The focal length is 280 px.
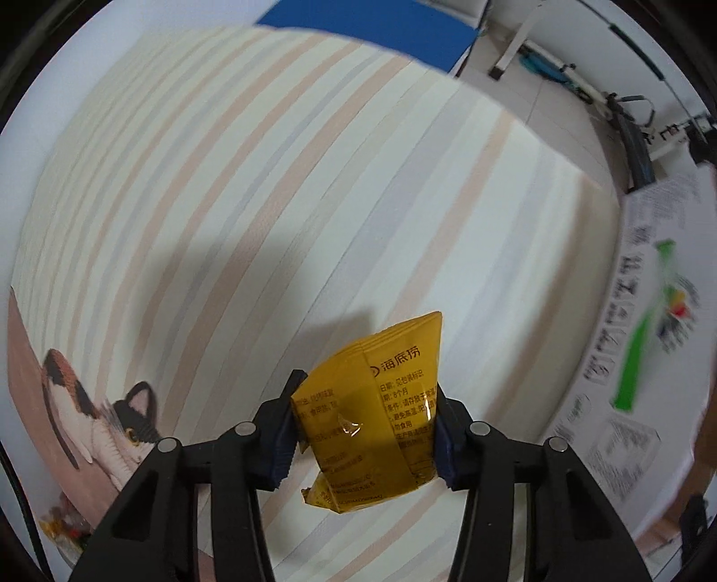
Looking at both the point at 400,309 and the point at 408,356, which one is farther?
the point at 400,309

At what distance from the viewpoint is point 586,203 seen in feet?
0.430

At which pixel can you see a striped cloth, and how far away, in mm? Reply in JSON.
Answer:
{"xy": [268, 201], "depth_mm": 123}

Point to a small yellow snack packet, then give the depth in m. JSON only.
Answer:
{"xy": [371, 421], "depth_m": 0.083}

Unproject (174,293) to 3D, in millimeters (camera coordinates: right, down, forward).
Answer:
(-97, -5, 120)

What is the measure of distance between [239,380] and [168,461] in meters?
0.069

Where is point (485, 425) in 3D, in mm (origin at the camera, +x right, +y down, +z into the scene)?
(40, 39, 75)

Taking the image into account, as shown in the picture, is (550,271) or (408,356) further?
(550,271)

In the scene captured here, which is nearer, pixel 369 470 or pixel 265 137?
pixel 369 470

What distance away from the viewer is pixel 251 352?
12.1 centimetres

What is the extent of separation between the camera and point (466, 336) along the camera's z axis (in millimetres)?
124

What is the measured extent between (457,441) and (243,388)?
3.93 inches

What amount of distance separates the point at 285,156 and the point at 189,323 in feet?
0.324

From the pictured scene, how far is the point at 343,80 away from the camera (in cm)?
12.6

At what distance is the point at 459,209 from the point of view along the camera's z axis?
4.95 inches

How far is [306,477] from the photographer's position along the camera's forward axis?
4.74 inches

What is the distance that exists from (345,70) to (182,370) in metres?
0.200

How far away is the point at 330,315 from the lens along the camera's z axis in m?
0.123

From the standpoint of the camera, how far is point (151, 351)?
4.69 inches
